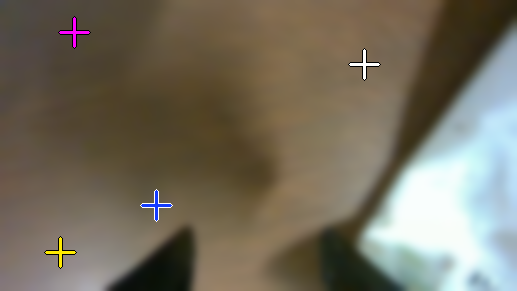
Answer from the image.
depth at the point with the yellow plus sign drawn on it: 160 mm
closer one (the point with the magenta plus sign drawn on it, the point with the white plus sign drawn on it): the point with the white plus sign drawn on it
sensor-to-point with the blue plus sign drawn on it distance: 149 mm
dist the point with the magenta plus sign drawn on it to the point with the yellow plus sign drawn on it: 133 mm
